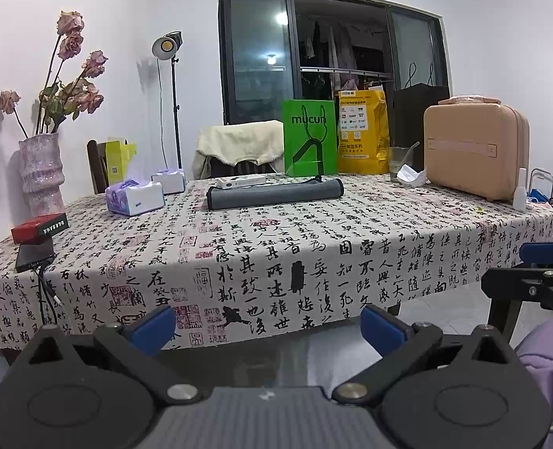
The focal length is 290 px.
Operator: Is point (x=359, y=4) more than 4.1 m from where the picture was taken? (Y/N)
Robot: N
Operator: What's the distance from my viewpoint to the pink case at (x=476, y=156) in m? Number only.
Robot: 0.569
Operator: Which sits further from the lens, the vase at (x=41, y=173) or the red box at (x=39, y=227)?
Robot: vase
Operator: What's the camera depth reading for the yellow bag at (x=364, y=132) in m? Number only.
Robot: 0.964
